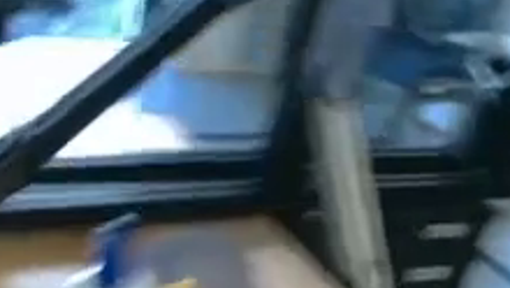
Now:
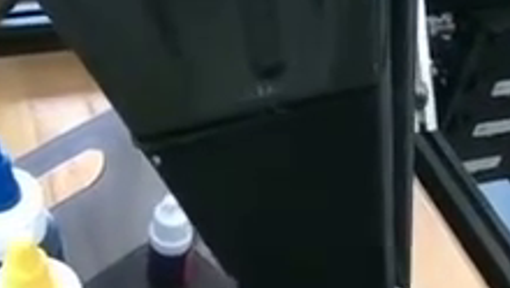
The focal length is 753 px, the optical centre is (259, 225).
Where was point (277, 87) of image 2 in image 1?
moved
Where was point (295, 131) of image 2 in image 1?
moved
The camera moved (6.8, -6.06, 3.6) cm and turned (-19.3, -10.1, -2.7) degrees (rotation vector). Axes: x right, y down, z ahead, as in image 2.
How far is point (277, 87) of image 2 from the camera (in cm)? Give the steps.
In image 1: it moved, so can't triangulate
Estimated depth ≈ 7.3 cm
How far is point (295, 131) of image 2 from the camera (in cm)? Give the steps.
In image 1: it moved, so can't triangulate
Estimated depth ≈ 7.5 cm
